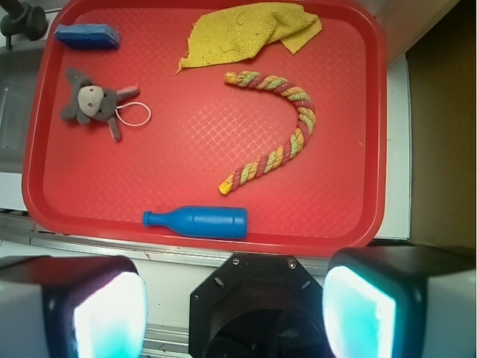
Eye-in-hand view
Could you tell me whether the blue plastic bottle would fit into a gap 6 cm wide?
Answer:
yep
How long does the blue plastic bottle measure from end to end?
Answer:
11.2 cm
Tell me the distance from the camera to the red plastic tray.
Answer:
26.2 cm
